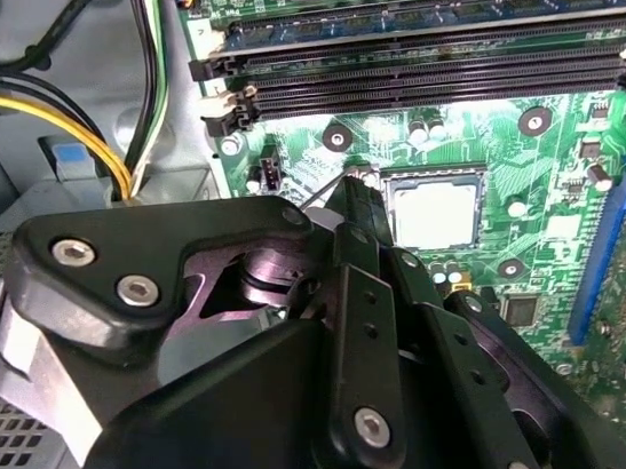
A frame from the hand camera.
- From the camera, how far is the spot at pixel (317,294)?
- The depth is 10.6 cm.
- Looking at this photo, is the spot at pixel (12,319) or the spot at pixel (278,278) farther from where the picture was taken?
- That's the spot at pixel (278,278).
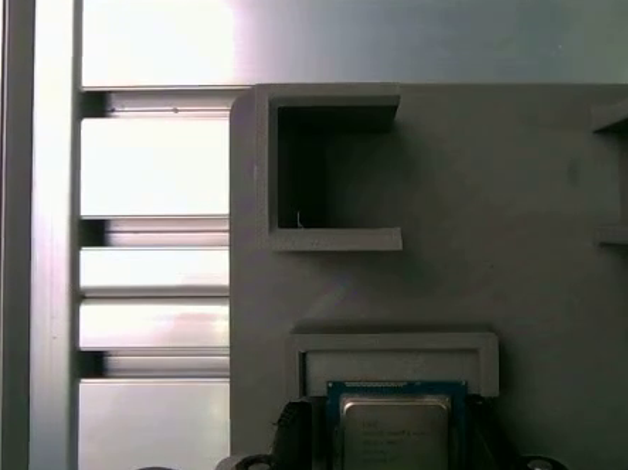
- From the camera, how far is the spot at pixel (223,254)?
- The depth is 17.5 cm.
